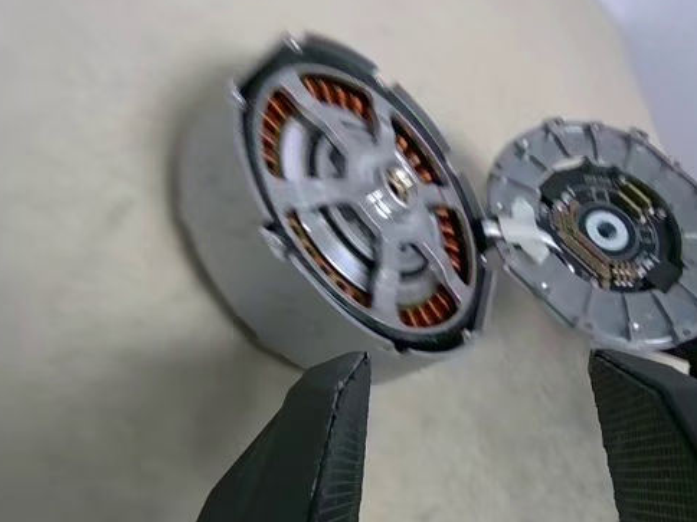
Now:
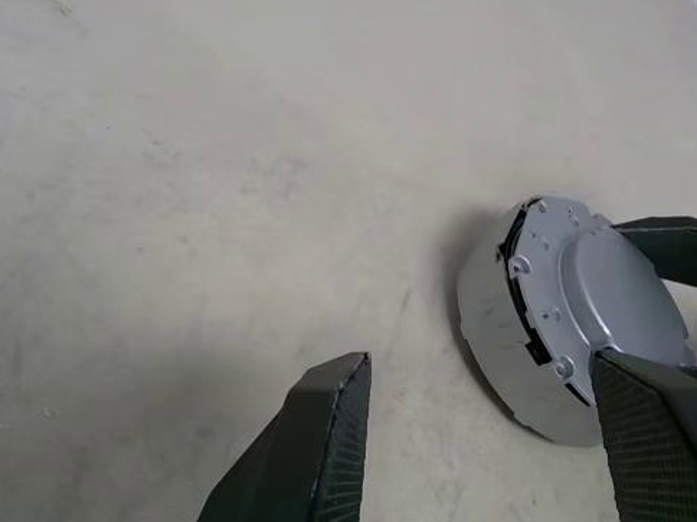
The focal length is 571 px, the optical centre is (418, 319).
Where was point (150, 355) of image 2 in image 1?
out of view
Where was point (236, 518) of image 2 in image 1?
on the gripper
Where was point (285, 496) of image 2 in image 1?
on the gripper
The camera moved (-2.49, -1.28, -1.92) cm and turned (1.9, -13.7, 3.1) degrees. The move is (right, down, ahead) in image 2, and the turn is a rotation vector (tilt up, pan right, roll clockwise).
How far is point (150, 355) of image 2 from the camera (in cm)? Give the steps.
Match in image 1: out of view, so can't triangulate
Depth by eye ≈ 12.5 cm
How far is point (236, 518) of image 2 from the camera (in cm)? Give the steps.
Match in image 1: it moves with the camera, so can't triangulate
Depth by eye ≈ 6.4 cm
